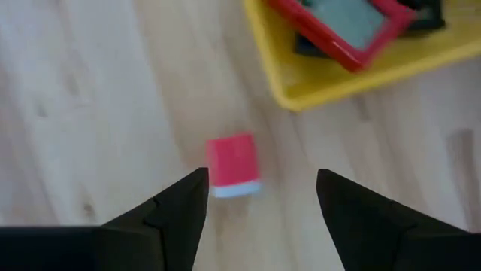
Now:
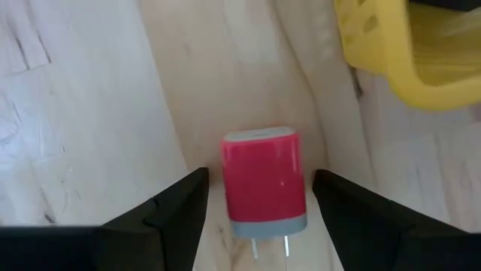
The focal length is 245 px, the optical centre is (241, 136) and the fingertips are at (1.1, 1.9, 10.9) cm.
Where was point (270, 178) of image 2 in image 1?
[237, 161]
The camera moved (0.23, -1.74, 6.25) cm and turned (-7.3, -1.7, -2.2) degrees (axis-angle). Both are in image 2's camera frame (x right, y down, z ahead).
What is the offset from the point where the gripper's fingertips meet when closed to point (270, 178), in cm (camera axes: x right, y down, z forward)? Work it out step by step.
In image 1: (237, 161)
Lens distortion: small
Corrected for the turn = (237, 161) rotated by (7.3, 1.7, 2.2) degrees = (244, 130)
Disparity in y = 130 - 178 = -48 px
Pixels from centre = 130 - 136 = -6 px
Depth = (focal length × move down - pixels from centre × move ahead) / disparity = (245 × (-1.74) - (-6) × 6.25) / (-48) = (-426.3 - (-37.5)) / (-48) = -388.8 / (-48) = 8.1 cm
Right of the camera = (x - centre x) × depth / focal length = (270 - 241) × 8.1 / 245 = 1.0 cm
Down from the camera = (y - centre y) × depth / focal length = (178 - 136) × 8.1 / 245 = 1.4 cm
From the fingertips = (right, down, depth) - fingertips = (1.0, 1.4, 8.1) - (1.1, 1.9, 10.9) = (-0.1, -0.5, -2.8) cm
Between the fingers? maybe
